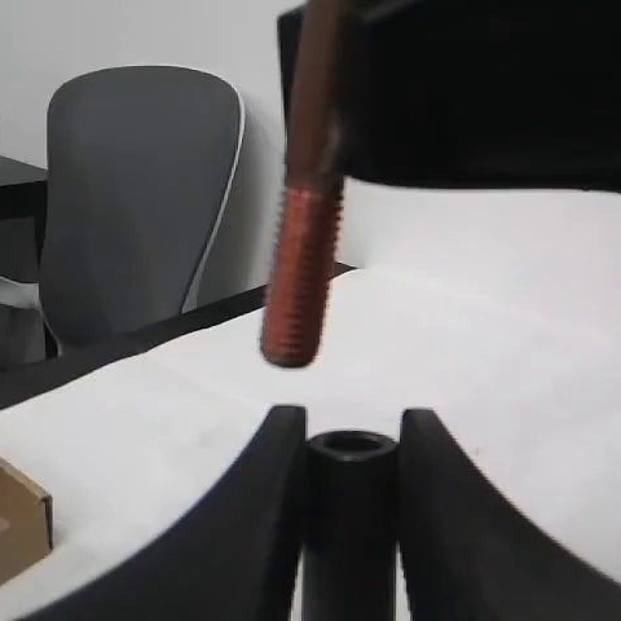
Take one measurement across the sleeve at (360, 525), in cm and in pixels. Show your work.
Real size: about 1.5 cm
Edges: (306, 524), (395, 526)
Apparent size = sqrt((395 - 306)^2 + (526 - 524)^2) = 89 px
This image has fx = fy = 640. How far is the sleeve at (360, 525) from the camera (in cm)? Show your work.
Distance from the camera = focal length * real size / apparent size = 640 * 1.5 / 89 = 10.8 cm
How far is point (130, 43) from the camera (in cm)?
113.3
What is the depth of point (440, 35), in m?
0.077
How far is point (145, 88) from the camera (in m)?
1.076
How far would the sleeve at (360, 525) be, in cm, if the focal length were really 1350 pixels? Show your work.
Distance from the camera = focal length * real size / apparent size = 1350 * 1.5 / 89 = 22.8 cm
